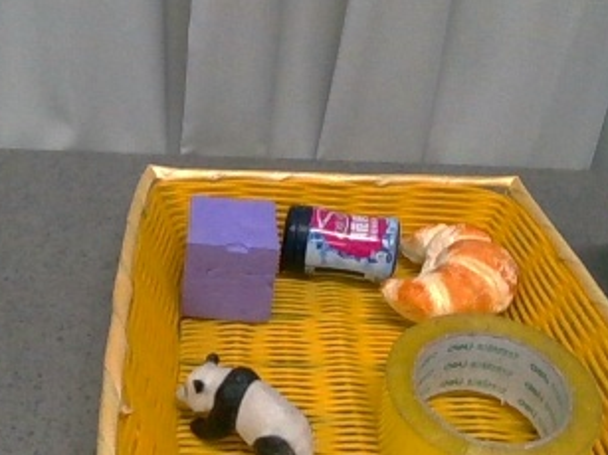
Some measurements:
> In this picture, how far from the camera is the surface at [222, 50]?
around 65.2 cm
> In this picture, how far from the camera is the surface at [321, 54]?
around 69.4 cm
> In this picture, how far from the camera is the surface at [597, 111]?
around 76.1 cm
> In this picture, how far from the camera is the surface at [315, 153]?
around 74.4 cm
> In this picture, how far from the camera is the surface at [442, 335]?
around 46.0 cm
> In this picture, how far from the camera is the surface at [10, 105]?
around 68.5 cm
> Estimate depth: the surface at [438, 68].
around 70.8 cm
